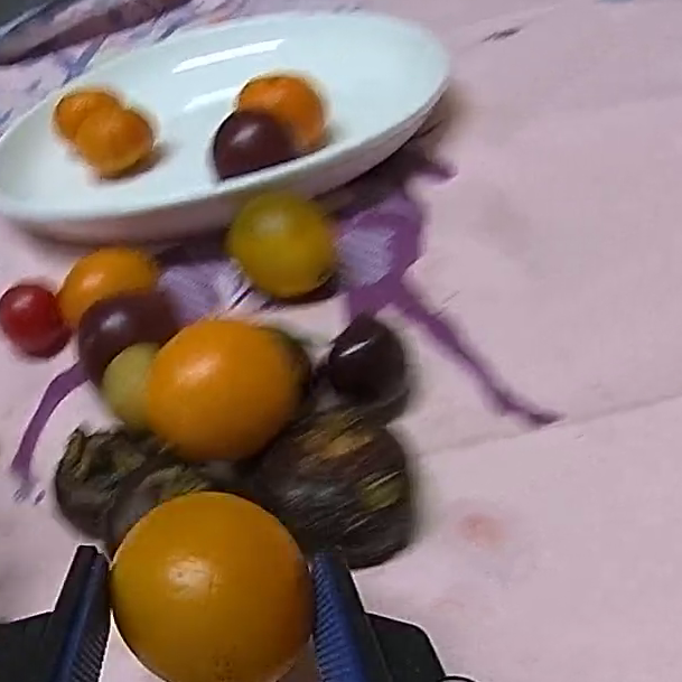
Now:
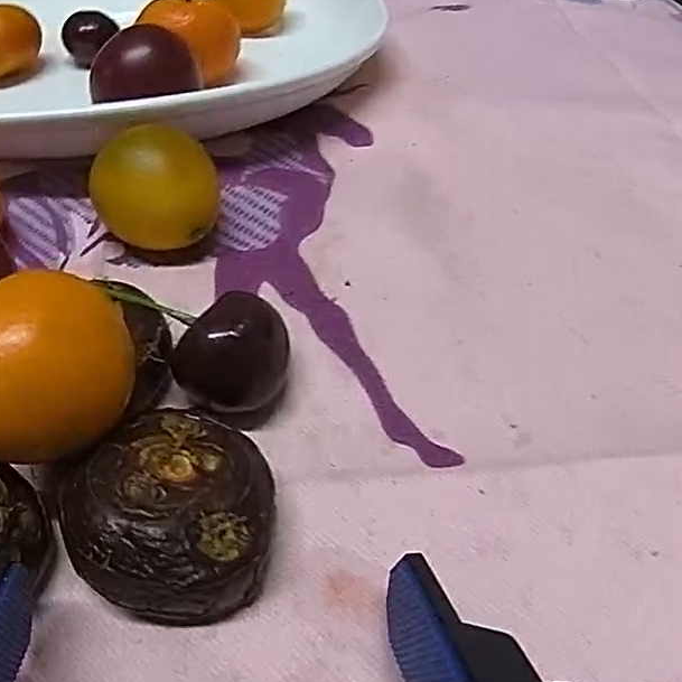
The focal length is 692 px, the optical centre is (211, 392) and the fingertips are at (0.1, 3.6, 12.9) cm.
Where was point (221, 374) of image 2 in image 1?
[360, 379]
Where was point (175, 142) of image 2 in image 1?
[292, 205]
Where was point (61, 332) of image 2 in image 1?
[241, 355]
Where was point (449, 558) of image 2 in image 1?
[557, 494]
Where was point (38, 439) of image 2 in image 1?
[236, 437]
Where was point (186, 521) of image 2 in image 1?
[352, 480]
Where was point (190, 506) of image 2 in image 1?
[354, 470]
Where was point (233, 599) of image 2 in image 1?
[391, 541]
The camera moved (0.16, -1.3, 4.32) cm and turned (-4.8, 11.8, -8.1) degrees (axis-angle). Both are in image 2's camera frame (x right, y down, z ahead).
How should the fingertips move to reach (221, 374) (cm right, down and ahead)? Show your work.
In image 1: (360, 379)
Lens distortion: small
With the camera's turn undone = (360, 379) rotated by (4.8, -11.8, 8.1) degrees = (220, 333)
Disparity in y = 333 - 374 = -41 px
Pixels from centre = 333 - 392 = -59 px
Depth = (focal length * move down - pixels from centre * move ahead) / disparity = (692 * (-1.3) - (-59) * 4.32) / (-41) = (-899.6 - (-254.88)) / (-41) = -644.72 / (-41) = 15.7 cm
Right of the camera = (x - centre x) * depth / focal length = (221 - 211) * 15.7 / 692 = 0.2 cm
Down from the camera = (y - centre y) * depth / focal length = (374 - 392) * 15.7 / 692 = -0.4 cm
From the fingertips = (right, down, depth) - fingertips = (0.2, -0.4, 15.7) - (0.1, 3.6, 12.9) = (0.1, -4.0, 2.8) cm
Would closing now pinch that exact spot? no
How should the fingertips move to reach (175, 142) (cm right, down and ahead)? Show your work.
In image 1: (292, 205)
Lens distortion: small
With the camera's turn undone = (292, 205) rotated by (4.8, -11.8, 8.1) degrees = (180, 146)
Disparity in x = 180 - 175 = 5 px, too small to triangulate
Estimated depth ≈ 19.1 cm
Right of the camera ≈ -1.1 cm
Down from the camera ≈ -7.2 cm
From the fingertips = (right, down, depth) - fingertips = (-1.1, -7.2, 19.1) - (0.1, 3.6, 12.9) = (-1.2, -10.8, 6.2) cm
Would closing now pinch that exact spot? no
